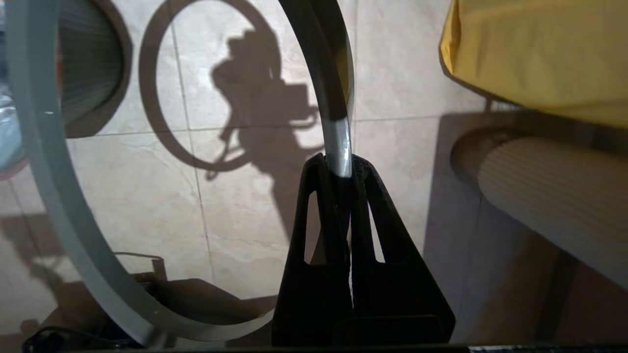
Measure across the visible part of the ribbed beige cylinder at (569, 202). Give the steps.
Physical size ~ 14.3 cm
Edge pixels: (547, 238), (601, 153)
Size in the image = sqrt((601 - 547)**2 + (238 - 153)**2) = 101 px
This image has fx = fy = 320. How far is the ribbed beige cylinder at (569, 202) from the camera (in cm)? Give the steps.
Depth = focal length * physical size / size in the image = 320 * 14.3 / 101 = 45.3 cm
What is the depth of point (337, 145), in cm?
12.4
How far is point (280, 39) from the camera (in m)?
0.538
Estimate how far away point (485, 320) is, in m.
0.877
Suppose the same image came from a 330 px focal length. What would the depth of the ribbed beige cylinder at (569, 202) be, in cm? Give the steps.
Depth = focal length * physical size / size in the image = 330 * 14.3 / 101 = 46.7 cm
